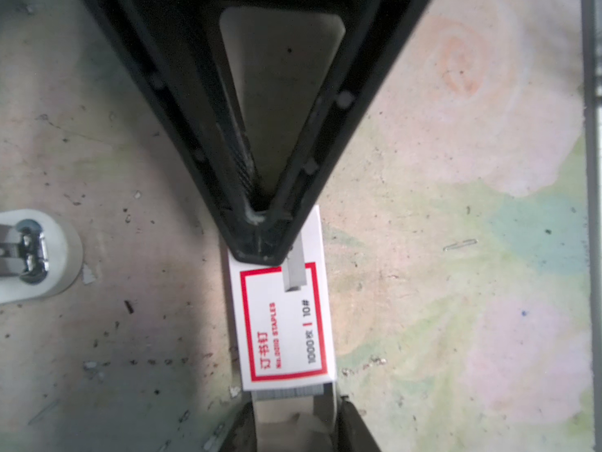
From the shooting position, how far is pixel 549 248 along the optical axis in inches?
4.07

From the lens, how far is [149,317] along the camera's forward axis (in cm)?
9.4

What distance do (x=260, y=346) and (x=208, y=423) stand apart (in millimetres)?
35

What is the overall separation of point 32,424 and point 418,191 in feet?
0.516

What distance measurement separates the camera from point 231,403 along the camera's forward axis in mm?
92

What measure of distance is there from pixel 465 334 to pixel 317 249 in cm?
6.3

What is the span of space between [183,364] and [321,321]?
5.1 centimetres

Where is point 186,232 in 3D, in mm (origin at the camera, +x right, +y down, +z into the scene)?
(-41, 3, 98)

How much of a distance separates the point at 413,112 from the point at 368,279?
0.060m

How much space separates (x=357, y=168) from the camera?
0.103 metres

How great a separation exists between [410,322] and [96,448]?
0.119m

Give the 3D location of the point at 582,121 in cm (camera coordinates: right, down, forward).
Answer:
(10.5, -3.6, 10.9)

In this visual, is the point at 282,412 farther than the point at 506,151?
No

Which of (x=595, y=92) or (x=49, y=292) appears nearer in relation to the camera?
(x=49, y=292)

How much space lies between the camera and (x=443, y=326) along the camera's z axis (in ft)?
0.323

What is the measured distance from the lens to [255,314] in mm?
88

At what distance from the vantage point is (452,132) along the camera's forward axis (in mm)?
107

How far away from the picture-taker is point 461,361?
9.7cm

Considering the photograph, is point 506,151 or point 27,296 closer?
point 27,296

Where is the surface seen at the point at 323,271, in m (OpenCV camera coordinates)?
(0.007, 0.015, 0.091)

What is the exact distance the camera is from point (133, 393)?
0.091 m
